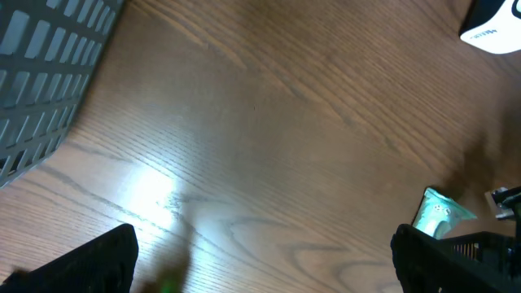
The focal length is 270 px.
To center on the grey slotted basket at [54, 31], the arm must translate left.
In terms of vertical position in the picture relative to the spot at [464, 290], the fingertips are further up.
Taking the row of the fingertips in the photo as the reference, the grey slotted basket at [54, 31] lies above it.
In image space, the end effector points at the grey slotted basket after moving up.
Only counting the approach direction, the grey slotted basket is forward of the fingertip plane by 5.4 inches.
